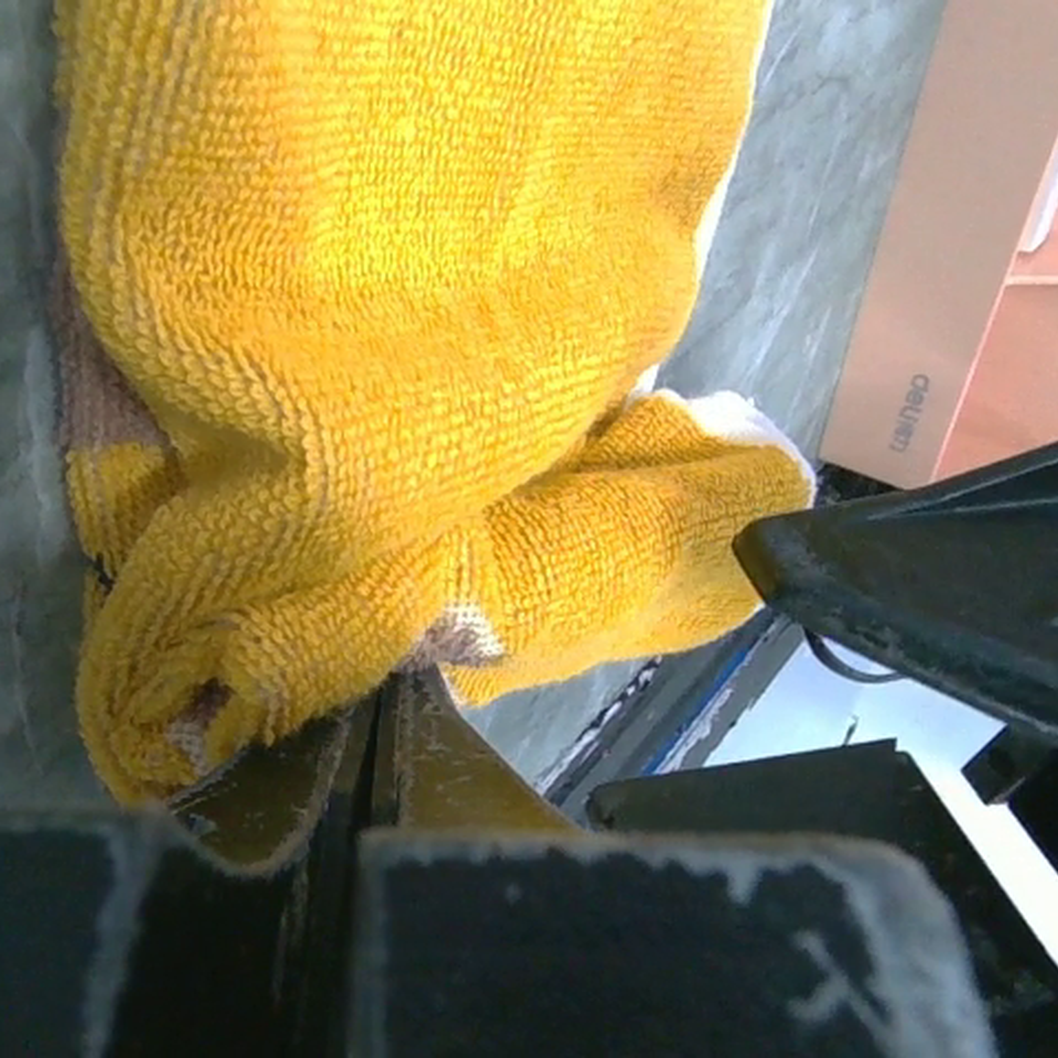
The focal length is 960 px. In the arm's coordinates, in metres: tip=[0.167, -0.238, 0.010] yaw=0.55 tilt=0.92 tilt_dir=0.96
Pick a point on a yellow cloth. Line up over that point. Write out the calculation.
Yellow cloth: pixel (384, 188)
Spot straight below the gripper: (386, 646)
Gap right in the picture ≈ -0.003 m
Gap up in the picture ≈ 0.070 m
Picture right, in the arm's axes = (cos(yaw), sin(yaw)) = (cos(0.55), sin(0.55)) = (0.853, 0.523)
Picture up, in the arm's axes = (-sin(yaw), cos(yaw)) = (-0.523, 0.853)
Move = gap right · picture right + gap up · picture up = -0.003 · (0.853, 0.523) + 0.070 · (-0.523, 0.853) = (-0.039, 0.058) m
Goal = tip + move = (0.167, -0.238) + (-0.039, 0.058) = (0.128, -0.180) m
Length of the move = √((-0.039)² + 0.058²) = 0.070 m
Lined up to begin with (within 0.02 m)? 0.070 ≥ 0.02, so no
